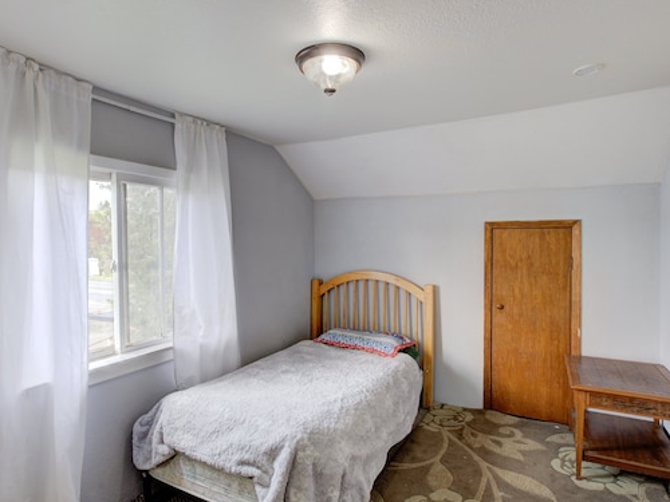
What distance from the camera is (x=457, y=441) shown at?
2946 millimetres

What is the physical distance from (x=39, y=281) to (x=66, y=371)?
0.42m

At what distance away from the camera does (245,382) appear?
2522 mm

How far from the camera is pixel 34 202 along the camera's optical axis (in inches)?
71.3

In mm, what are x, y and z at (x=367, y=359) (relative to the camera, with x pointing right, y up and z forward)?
(234, -782, 3060)

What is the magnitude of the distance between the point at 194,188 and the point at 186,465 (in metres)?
1.54

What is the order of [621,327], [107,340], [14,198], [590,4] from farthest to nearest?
1. [621,327]
2. [107,340]
3. [14,198]
4. [590,4]

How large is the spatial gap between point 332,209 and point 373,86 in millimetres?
1923

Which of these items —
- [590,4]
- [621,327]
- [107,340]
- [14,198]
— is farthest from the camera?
[621,327]

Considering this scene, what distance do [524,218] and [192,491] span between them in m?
2.87

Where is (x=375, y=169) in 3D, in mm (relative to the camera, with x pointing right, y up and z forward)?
(331, 671, 3461)

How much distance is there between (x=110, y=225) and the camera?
7.47 feet

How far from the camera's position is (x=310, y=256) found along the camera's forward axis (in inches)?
158

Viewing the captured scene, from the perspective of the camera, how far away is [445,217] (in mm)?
3550

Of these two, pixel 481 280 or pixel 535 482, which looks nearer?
pixel 535 482

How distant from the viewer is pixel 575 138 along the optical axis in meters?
2.72

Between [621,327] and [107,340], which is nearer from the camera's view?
[107,340]

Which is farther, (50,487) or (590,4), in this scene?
(50,487)

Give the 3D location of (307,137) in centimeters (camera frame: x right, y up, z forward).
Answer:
(-21, 86, 317)

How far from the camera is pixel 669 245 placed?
2696 millimetres

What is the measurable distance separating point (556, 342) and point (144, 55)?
127 inches

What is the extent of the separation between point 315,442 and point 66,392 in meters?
1.14

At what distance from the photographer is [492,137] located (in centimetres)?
287
